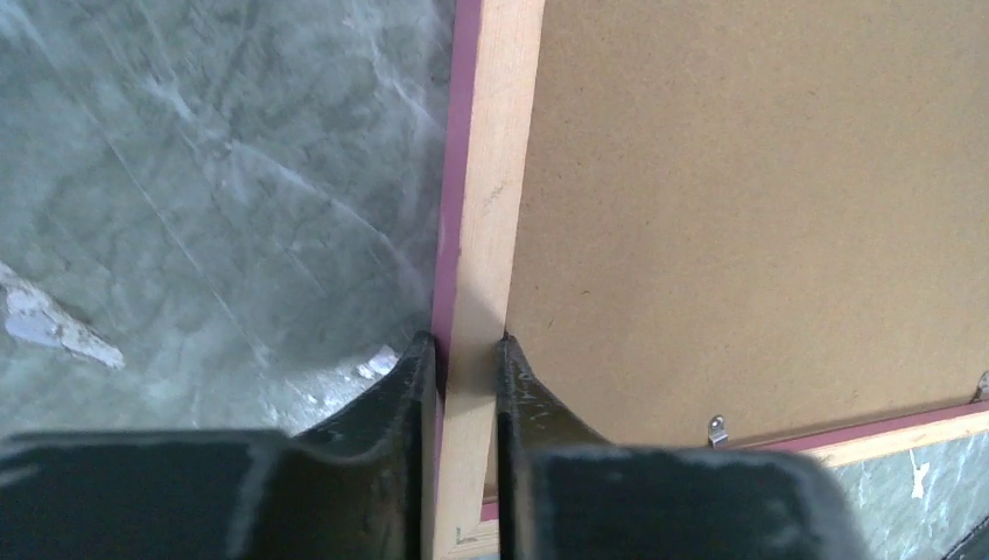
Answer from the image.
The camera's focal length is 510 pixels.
Depth-wise, along the approach, the board at (757, 211) lies in front of the fingers by 0.052m.
The lateral shift required before the jaws line up with the board at (757, 211) is 0.099m right.
